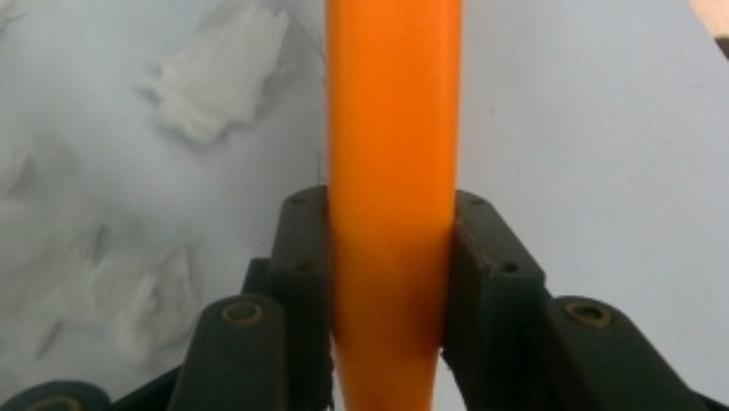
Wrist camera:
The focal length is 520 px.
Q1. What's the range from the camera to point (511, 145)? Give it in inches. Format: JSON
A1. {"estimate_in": 7.7}

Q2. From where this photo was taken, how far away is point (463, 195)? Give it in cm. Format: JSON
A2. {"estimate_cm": 10.9}

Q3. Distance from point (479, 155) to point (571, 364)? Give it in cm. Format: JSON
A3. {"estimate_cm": 13.6}

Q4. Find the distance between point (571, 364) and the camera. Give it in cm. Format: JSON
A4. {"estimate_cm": 6.4}

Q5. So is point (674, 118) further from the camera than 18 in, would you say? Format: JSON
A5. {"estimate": false}

